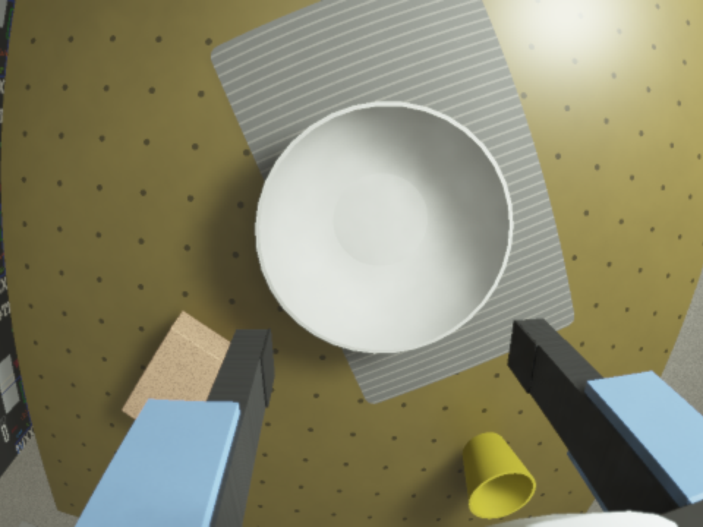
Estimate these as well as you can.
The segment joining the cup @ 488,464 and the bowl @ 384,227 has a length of ten inches.
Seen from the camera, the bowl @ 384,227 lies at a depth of fifteen inches.
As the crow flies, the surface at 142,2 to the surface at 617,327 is twenty-two inches.
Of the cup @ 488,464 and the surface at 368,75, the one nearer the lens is the surface at 368,75.
